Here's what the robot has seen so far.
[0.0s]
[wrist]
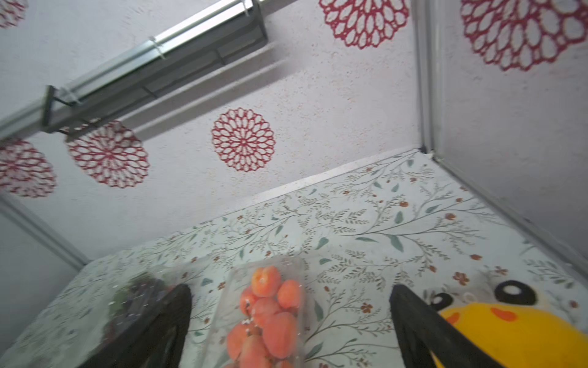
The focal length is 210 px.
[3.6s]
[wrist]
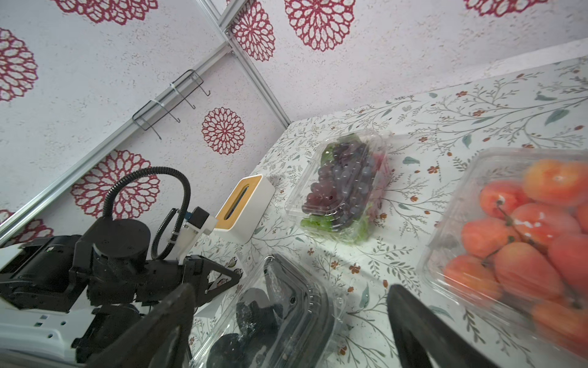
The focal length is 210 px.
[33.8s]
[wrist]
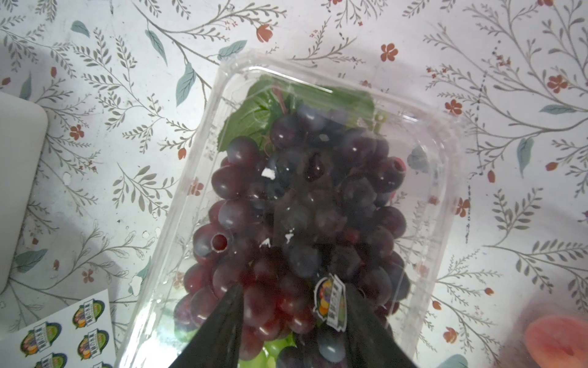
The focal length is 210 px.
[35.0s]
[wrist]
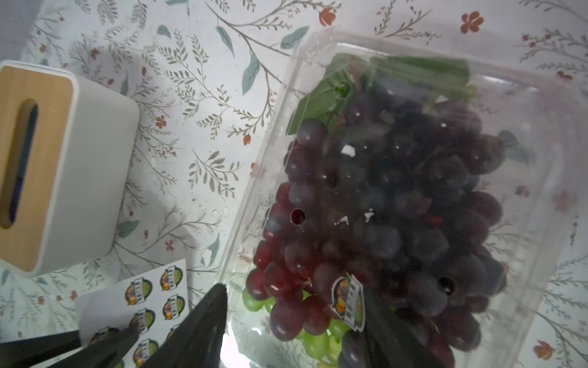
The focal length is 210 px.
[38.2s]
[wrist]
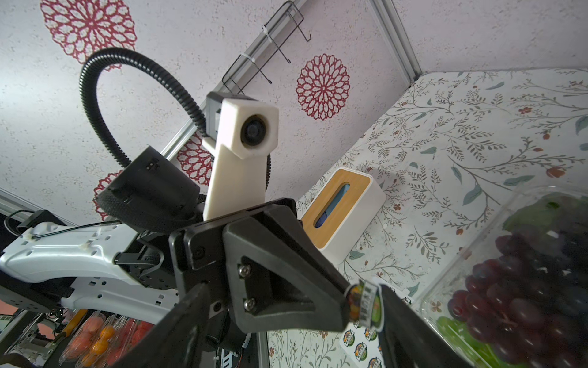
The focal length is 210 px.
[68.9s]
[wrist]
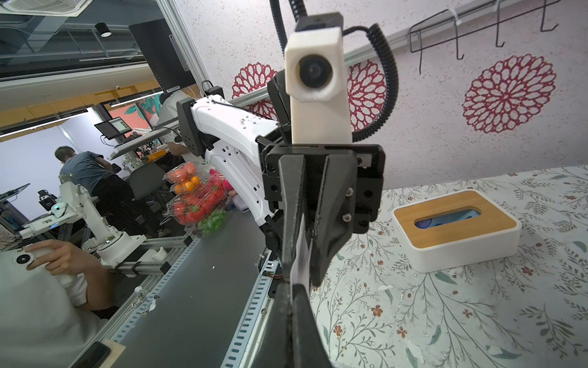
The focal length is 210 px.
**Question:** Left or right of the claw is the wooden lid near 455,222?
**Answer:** right

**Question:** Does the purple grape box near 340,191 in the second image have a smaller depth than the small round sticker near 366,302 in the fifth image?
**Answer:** No.

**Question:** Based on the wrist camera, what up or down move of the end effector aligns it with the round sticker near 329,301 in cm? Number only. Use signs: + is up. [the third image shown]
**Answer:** -1.0

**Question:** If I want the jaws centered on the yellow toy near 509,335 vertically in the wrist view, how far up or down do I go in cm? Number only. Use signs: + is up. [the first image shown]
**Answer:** -8.5

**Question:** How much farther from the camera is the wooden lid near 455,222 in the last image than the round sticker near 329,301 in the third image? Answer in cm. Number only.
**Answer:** 29.0

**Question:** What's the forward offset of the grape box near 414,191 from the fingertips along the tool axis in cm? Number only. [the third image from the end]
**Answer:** 2.5

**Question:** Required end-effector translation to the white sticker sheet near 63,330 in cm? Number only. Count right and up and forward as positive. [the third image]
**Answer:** (-21.0, -11.1, 4.7)

